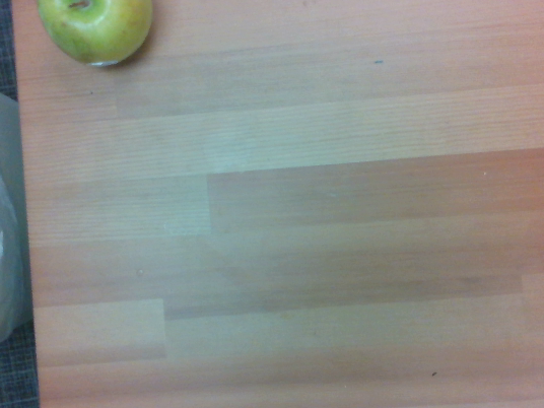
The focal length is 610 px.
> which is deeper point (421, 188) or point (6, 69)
point (6, 69)
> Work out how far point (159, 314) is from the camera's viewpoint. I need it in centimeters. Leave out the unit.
43.7
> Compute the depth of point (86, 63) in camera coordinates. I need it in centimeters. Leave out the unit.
41.7
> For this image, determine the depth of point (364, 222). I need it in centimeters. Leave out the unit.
43.9
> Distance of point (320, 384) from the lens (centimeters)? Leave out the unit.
43.7
